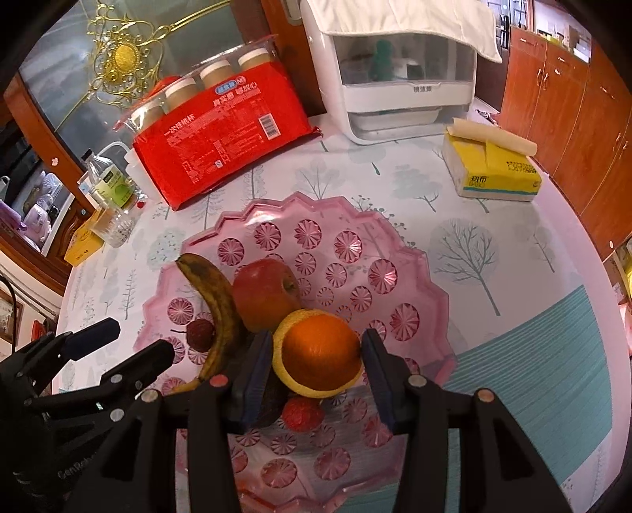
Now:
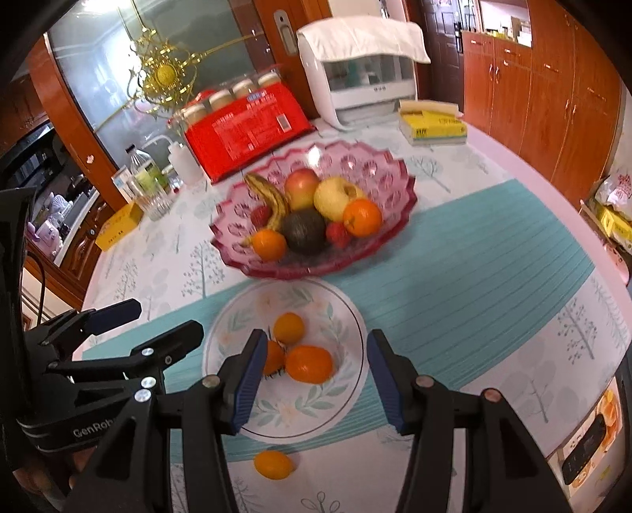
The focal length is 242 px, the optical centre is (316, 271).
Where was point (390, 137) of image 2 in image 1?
[427, 170]
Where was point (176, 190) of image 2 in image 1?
[141, 203]
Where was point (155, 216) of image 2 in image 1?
[115, 242]
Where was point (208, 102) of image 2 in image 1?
[165, 97]
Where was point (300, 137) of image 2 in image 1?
[293, 148]
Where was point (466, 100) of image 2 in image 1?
[506, 99]
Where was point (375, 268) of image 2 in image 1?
hidden
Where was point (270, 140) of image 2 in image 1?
[248, 152]
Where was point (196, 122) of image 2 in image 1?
[146, 129]
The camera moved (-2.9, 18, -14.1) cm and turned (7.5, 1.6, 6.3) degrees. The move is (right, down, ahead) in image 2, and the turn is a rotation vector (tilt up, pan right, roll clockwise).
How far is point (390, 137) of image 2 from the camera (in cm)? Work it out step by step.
In image 1: (427, 170)
Lens distortion: too large to triangulate
Depth by eye ≈ 46.8 cm
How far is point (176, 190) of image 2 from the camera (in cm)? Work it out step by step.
In image 1: (141, 203)
Lens distortion: too large to triangulate
Depth by eye ≈ 57.3 cm
